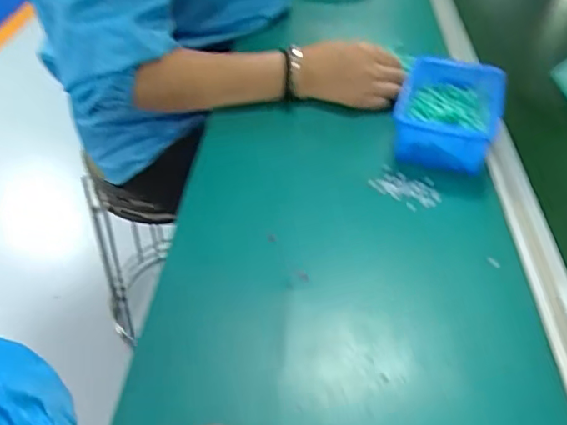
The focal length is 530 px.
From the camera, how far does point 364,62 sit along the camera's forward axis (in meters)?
0.606

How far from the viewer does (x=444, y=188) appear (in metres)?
0.516

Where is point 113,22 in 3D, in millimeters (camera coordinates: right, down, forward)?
(-164, -185, 518)

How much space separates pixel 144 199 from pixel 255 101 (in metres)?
0.337

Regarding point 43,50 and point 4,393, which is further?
point 43,50

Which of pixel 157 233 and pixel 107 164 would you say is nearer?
pixel 107 164

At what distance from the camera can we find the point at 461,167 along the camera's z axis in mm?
533

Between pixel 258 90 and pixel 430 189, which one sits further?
pixel 258 90

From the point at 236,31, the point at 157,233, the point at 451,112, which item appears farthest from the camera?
the point at 157,233

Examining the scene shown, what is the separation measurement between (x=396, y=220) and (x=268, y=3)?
0.427 meters

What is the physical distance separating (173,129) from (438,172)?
38.0cm

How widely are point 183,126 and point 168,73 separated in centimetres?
16.0

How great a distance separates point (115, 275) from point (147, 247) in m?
0.198

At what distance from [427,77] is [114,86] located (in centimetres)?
34.4

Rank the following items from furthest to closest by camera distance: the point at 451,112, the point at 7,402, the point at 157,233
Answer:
the point at 157,233, the point at 451,112, the point at 7,402

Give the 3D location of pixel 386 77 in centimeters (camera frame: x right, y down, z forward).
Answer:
(12.3, -16.1, 63.3)

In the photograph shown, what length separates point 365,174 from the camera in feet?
1.725

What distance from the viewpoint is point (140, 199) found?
0.878m

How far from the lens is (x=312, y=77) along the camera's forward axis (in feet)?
2.022

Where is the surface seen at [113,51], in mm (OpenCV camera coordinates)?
(-174, -165, 548)

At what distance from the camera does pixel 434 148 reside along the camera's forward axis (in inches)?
20.73

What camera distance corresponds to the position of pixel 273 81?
0.614m

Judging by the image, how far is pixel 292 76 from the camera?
0.610 meters
